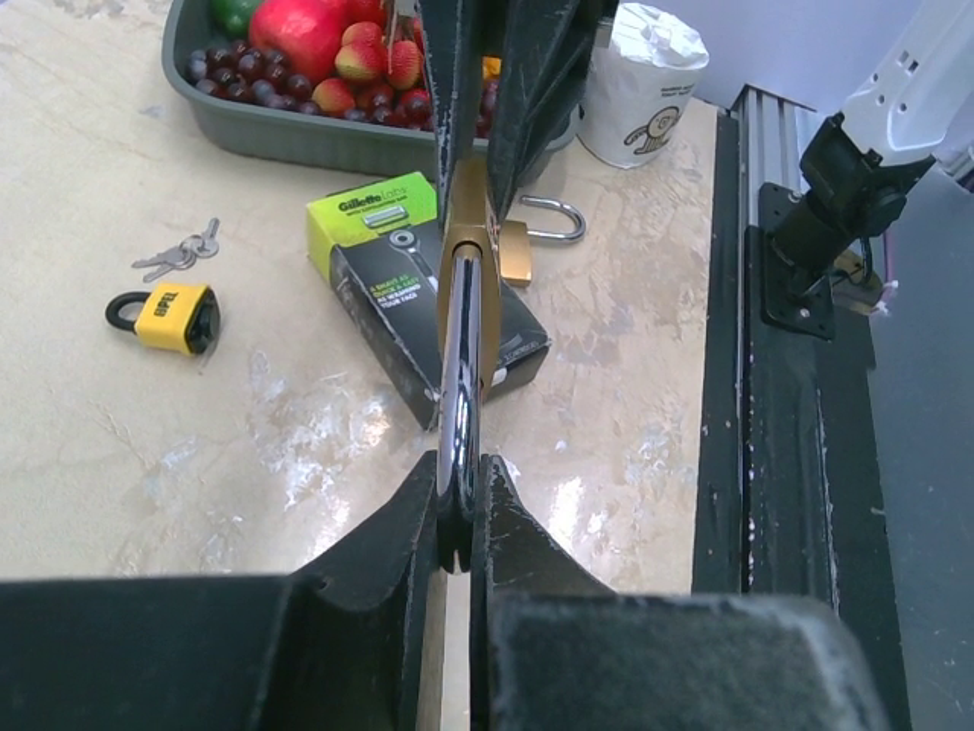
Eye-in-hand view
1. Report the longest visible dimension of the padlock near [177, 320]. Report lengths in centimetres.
7.0 centimetres end to end.
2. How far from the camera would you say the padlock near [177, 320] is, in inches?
The padlock near [177, 320] sits about 15.0 inches away.
